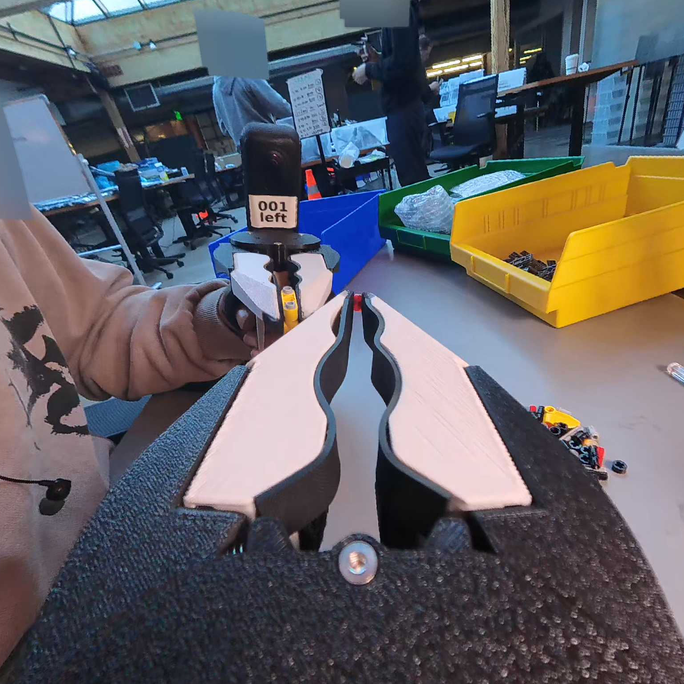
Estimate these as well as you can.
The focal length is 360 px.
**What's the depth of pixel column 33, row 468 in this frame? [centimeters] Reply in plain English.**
The range from the camera to pixel column 33, row 468 is 25.7 cm.

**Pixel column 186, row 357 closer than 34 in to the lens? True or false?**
true

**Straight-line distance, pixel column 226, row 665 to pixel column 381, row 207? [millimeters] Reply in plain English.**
Pixel column 226, row 665 and pixel column 381, row 207 sit about 683 mm from each other.

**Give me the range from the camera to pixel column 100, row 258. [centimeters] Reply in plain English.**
The estimated depth of pixel column 100, row 258 from the camera is 368.3 cm.

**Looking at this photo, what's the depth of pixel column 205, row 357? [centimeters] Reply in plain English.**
Relative to the camera, pixel column 205, row 357 sits at a depth of 38.5 cm.

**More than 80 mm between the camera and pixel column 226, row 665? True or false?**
false

